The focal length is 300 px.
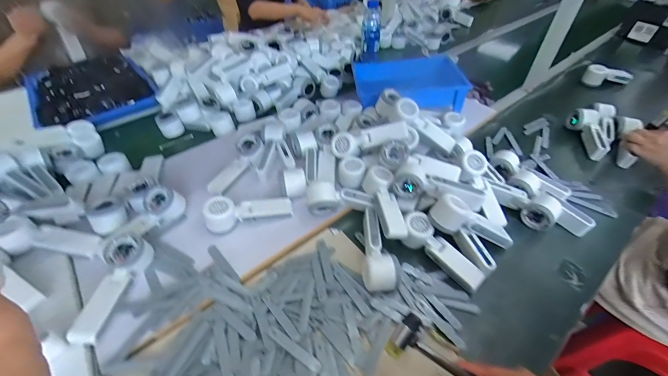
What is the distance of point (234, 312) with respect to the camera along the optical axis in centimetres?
47.7

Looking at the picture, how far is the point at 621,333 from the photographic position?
756 millimetres

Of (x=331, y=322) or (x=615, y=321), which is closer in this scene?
(x=331, y=322)

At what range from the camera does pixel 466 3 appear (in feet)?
5.121

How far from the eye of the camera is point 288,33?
107.2 cm

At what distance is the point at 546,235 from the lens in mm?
590

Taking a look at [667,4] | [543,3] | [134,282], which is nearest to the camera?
[134,282]

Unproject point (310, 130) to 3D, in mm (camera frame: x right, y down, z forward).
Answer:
(-56, -140, 718)

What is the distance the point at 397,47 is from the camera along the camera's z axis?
4.043ft

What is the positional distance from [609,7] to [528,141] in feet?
5.179

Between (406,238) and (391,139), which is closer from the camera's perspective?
(406,238)

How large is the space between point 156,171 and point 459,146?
27.66 inches

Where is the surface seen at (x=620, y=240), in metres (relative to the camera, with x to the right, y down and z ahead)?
(0.563, 0.102, 0.584)

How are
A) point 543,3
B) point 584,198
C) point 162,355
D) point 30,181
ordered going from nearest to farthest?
point 162,355
point 30,181
point 584,198
point 543,3

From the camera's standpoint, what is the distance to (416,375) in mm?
428

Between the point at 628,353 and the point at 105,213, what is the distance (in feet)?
4.121

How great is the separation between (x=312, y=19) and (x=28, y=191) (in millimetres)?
1180

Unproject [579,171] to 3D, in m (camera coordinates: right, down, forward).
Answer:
(0.587, -0.040, 0.711)

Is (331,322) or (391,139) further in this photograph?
(391,139)

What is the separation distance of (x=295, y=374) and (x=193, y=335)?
171 mm

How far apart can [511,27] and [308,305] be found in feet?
4.756

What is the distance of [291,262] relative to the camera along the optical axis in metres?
0.554

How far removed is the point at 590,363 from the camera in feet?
2.790
